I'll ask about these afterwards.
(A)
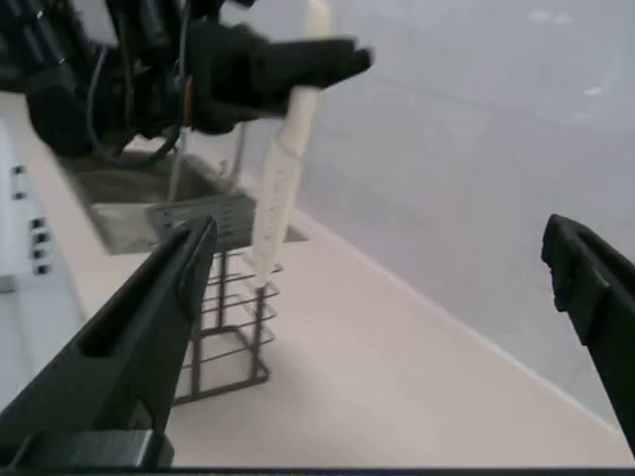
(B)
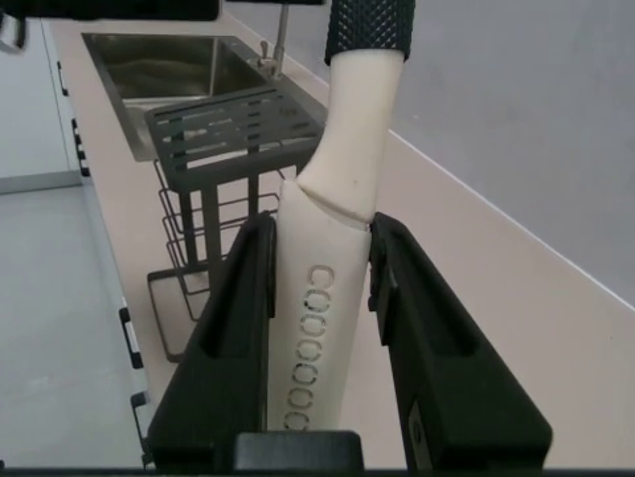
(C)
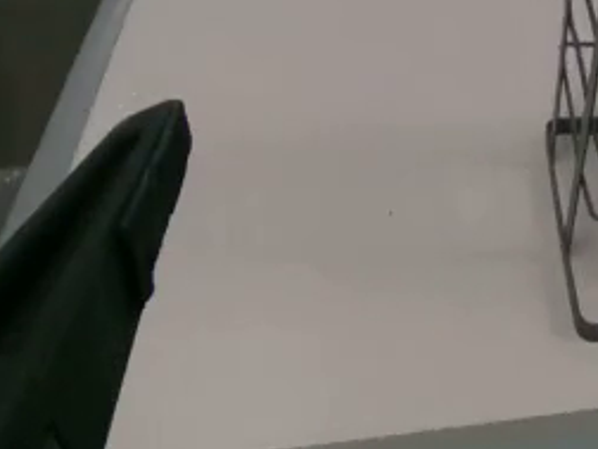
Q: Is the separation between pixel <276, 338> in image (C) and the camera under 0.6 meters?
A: yes
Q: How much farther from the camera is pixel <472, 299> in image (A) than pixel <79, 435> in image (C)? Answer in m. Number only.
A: 0.688
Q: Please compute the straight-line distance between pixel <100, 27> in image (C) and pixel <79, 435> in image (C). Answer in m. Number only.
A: 0.517
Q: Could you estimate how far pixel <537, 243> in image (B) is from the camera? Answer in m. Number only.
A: 0.573
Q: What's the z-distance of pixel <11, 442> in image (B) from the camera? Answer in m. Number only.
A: 0.984
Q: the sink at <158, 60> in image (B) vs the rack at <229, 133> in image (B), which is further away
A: sink
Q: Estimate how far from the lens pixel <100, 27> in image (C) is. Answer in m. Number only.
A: 0.570
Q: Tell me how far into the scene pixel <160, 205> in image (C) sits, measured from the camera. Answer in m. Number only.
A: 0.121
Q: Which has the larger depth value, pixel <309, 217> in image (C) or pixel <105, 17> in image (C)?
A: pixel <105, 17> in image (C)
